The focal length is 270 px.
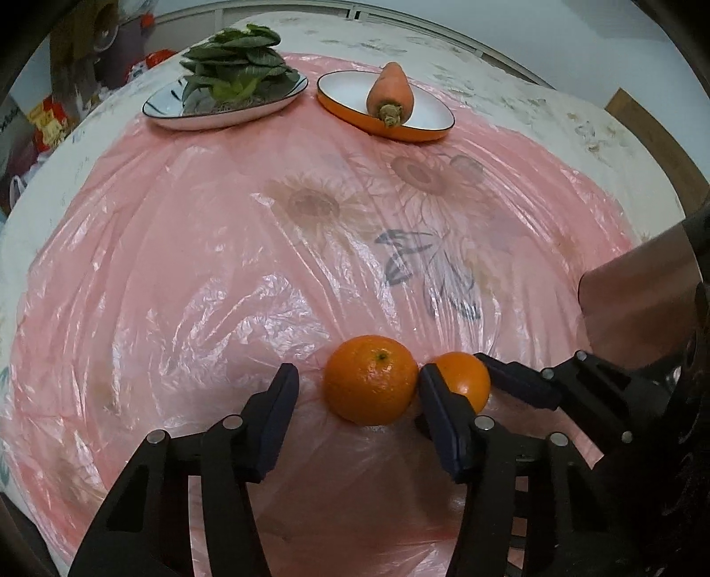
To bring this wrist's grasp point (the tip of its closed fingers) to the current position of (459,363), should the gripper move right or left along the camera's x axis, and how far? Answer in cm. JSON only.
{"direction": "right", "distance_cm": 5.1}

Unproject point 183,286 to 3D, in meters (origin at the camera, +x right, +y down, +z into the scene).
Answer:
(-0.091, -0.006, 0.122)

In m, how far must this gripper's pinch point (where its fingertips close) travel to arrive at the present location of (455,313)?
0.07

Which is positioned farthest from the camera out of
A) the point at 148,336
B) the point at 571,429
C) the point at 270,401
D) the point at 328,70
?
the point at 328,70

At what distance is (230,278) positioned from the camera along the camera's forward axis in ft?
0.43

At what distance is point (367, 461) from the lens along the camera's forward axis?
0.373 ft

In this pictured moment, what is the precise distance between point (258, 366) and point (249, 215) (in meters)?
0.09

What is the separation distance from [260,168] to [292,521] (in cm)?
21.4

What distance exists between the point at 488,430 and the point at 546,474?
2.6 cm

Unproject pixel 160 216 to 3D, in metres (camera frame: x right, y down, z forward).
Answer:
(-0.124, -0.053, 0.134)

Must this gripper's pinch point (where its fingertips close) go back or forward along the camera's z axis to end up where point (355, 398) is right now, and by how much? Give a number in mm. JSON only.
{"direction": "back", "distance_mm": 22}

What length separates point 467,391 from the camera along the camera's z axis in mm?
116

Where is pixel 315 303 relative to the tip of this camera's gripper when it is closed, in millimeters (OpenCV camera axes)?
(-21, -33, 8)

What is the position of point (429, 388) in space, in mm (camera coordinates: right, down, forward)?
(29, 35, 102)

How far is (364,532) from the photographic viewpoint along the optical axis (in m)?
0.10

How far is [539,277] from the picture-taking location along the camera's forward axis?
0.652ft

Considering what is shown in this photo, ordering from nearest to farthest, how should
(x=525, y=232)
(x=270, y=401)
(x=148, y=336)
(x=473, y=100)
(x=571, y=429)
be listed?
(x=270, y=401), (x=148, y=336), (x=571, y=429), (x=525, y=232), (x=473, y=100)

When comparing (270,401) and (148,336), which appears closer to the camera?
(270,401)

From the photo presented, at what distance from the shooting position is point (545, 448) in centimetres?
6.2

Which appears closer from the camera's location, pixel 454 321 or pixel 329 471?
pixel 329 471

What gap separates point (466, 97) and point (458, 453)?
0.55 m

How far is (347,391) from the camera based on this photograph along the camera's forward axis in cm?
10.9

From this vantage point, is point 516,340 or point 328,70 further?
point 328,70

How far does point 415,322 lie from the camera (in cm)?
15.0

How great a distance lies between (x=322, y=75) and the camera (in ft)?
0.82

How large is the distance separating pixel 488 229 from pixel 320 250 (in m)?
0.14

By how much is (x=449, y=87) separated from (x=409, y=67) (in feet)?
0.31
